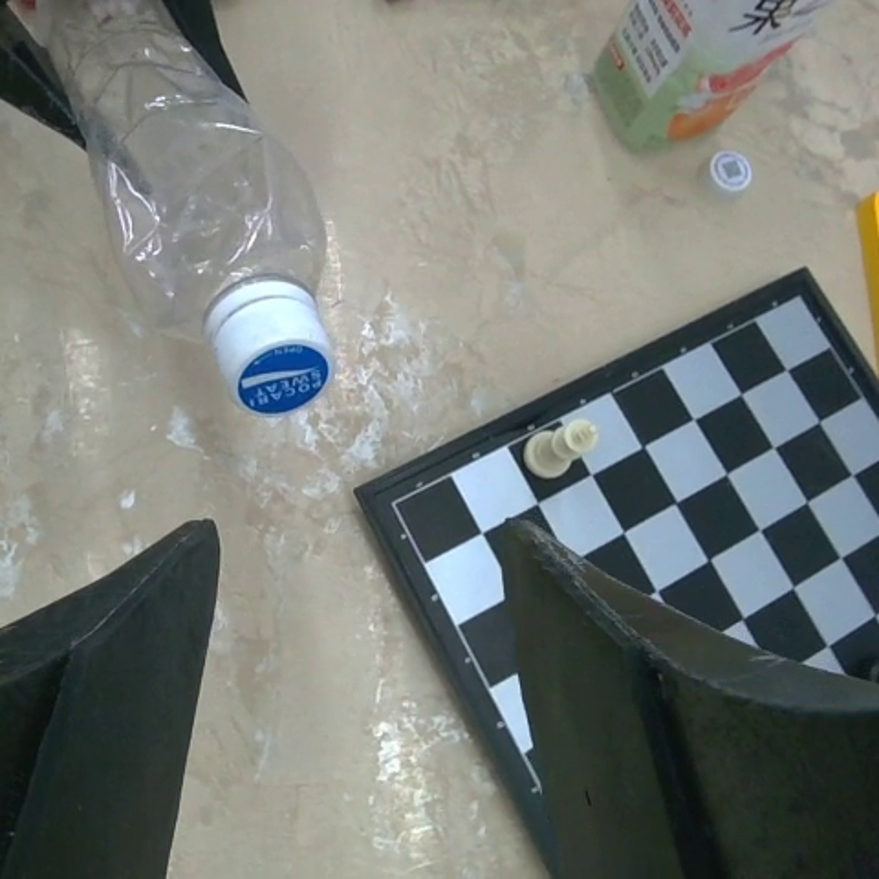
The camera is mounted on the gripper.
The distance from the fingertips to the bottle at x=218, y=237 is 97 millimetres.
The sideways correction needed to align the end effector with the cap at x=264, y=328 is 24 millimetres left.
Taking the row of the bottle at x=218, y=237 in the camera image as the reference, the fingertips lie below it.
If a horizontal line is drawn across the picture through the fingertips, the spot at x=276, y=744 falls below it.
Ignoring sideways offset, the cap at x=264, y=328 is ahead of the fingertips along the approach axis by 56 millimetres.
